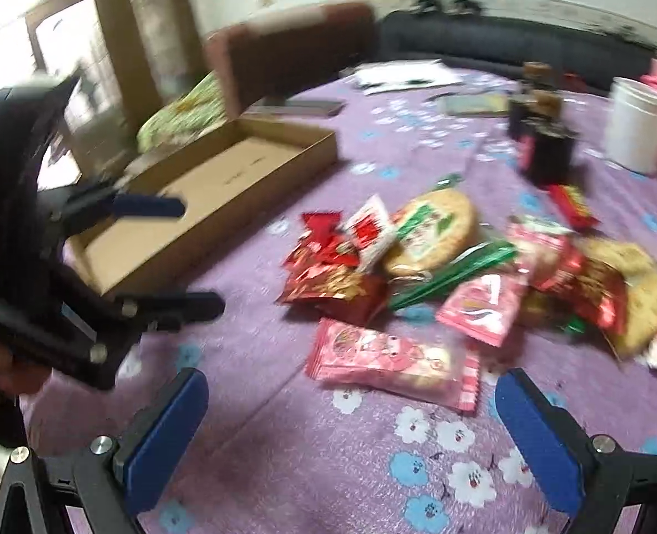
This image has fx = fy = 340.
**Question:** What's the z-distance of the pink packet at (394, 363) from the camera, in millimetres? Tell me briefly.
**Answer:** In camera coordinates, the pink packet at (394, 363) has a depth of 175mm.

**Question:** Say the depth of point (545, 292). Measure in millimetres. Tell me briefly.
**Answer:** The range from the camera to point (545, 292) is 169mm.

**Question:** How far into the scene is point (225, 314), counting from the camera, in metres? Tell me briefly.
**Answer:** Measured from the camera, point (225, 314) is 0.245m away.

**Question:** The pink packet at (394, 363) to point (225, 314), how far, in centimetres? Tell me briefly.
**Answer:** The 3D distance between the pink packet at (394, 363) and point (225, 314) comes to 13.3cm.

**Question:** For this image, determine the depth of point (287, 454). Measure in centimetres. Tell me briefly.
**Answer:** From where the picture was taken, point (287, 454) is about 16.4cm away.

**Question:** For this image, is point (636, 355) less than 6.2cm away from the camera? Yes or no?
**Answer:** no

